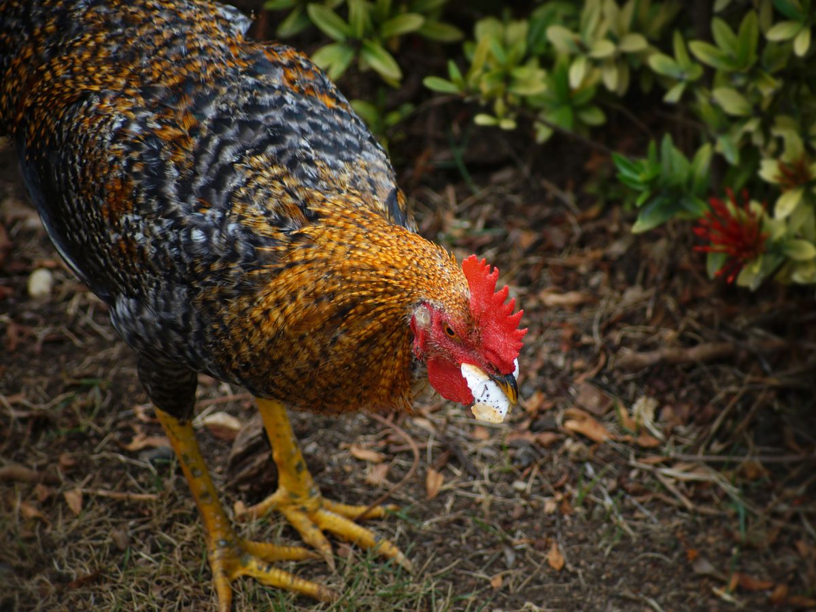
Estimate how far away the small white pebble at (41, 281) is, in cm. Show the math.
Endpoints: (40, 268), (40, 298)
Real span ≈ 18.2 cm
Apparent span = 298 − 268 = 30 px
Focal length ≈ 830 px
Distance from the camera = focal length × real span / apparent span = 830 × 18.2 / 30 = 503.5 cm
